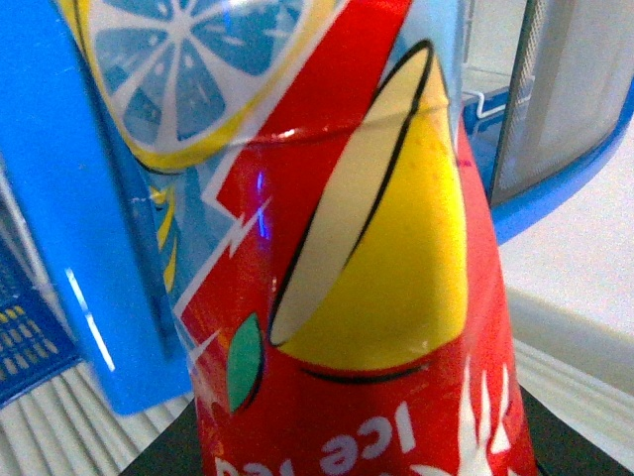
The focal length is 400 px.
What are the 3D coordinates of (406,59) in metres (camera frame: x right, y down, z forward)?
(0.013, -0.028, 0.059)

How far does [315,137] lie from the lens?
0.060 meters

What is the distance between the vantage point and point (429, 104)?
61mm

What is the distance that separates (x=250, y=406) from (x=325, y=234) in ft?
0.103

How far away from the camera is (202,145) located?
63 millimetres

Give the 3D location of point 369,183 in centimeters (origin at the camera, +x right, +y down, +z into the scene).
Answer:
(0.8, -0.9, 6.1)

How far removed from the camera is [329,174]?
6.1 centimetres

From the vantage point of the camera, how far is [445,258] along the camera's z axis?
6.3 cm

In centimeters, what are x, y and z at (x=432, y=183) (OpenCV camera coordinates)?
(1.8, -0.9, 6.2)

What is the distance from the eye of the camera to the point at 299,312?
62 millimetres

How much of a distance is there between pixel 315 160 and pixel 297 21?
20 millimetres

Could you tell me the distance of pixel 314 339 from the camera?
62 mm

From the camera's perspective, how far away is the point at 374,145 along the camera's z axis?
0.060 metres

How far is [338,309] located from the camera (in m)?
0.062

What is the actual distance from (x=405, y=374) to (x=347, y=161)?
3.5cm
